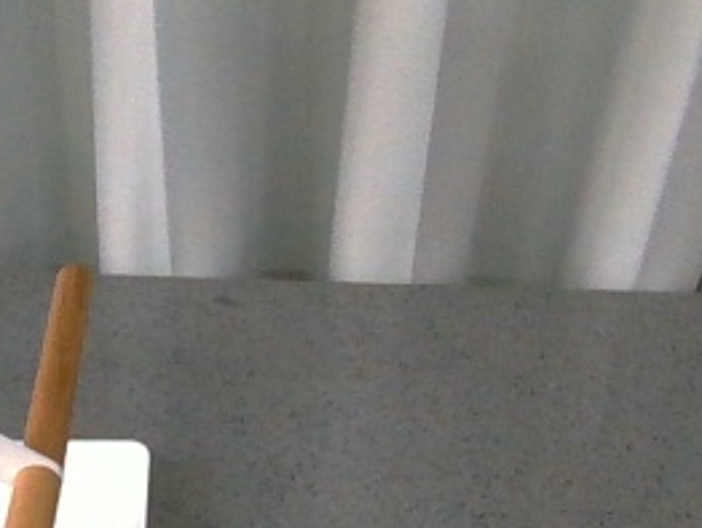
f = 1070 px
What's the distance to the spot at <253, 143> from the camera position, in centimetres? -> 63.2 centimetres, roughly.
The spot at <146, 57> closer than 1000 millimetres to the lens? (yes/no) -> Yes.
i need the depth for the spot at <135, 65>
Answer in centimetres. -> Estimated at 58.1 centimetres.
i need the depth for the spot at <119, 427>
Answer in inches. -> It's roughly 20.9 inches from the lens.
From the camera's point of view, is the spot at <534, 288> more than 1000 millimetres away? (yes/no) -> No.
